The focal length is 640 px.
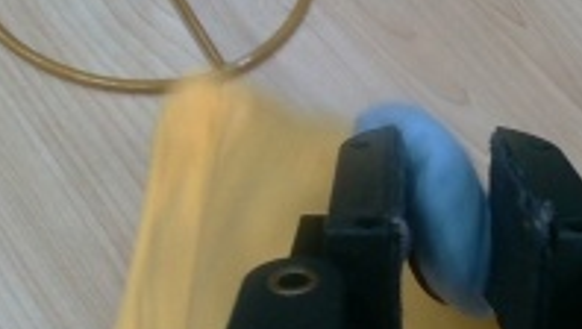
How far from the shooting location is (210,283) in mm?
248

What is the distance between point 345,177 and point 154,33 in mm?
226

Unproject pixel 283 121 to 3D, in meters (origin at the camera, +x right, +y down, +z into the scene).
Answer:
(-0.002, -0.019, 0.281)

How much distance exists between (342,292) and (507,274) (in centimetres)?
3.0

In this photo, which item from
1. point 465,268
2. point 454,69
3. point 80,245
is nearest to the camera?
point 465,268

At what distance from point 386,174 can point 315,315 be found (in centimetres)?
2.9

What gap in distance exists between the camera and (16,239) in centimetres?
25.2

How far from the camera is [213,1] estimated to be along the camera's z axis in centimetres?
30.8

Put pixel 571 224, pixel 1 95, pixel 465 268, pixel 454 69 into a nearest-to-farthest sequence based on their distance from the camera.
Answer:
pixel 571 224 < pixel 465 268 < pixel 1 95 < pixel 454 69

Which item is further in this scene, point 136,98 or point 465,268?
point 136,98

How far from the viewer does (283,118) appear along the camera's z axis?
28.3 centimetres

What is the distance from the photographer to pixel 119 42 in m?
0.292

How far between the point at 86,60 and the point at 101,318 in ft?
0.364

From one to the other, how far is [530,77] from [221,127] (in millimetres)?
160

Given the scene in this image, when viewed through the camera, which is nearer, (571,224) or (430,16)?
(571,224)

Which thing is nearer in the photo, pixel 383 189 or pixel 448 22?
pixel 383 189

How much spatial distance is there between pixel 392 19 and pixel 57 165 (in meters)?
0.169

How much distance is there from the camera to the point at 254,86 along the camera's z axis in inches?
11.50

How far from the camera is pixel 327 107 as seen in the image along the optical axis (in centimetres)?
29.3

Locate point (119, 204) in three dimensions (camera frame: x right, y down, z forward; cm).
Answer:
(-6.6, 1.5, 26.2)

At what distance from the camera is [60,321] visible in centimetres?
24.1

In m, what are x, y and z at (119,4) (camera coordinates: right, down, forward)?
(-0.076, -0.073, 0.301)

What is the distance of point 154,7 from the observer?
0.303 meters
